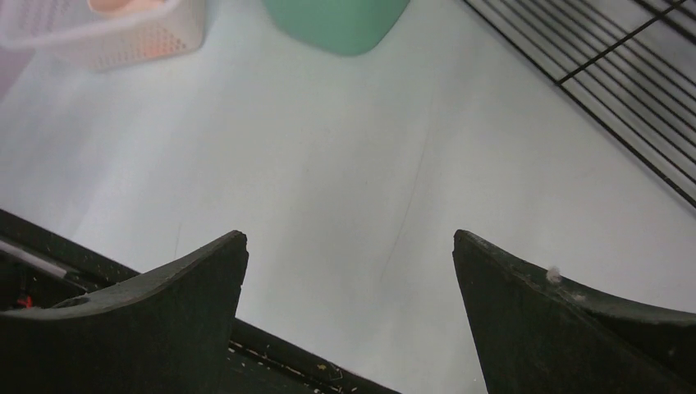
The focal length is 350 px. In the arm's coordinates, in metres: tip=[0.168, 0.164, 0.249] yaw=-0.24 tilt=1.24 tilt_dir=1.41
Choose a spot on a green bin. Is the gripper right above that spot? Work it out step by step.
Green bin: pixel (344, 26)
Spot straight below the gripper: (398, 290)
Gap right in the picture ≈ -0.046 m
Gap up in the picture ≈ 0.298 m
Picture right, in the arm's axes = (cos(yaw), sin(yaw)) = (cos(-0.24), sin(-0.24)) = (0.971, -0.238)
Picture up, in the arm's axes = (-sin(yaw), cos(yaw)) = (0.238, 0.971)
Move = gap right × picture right + gap up × picture up = -0.046 × (0.971, -0.238) + 0.298 × (0.238, 0.971) = (0.026, 0.300) m
Target = tip + move = (0.168, 0.164) + (0.026, 0.300) = (0.194, 0.464) m
Distance to move = √(0.026² + 0.300²) = 0.301 m
Lined up (within 0.02 m)? 0.301 ≥ 0.02, so no
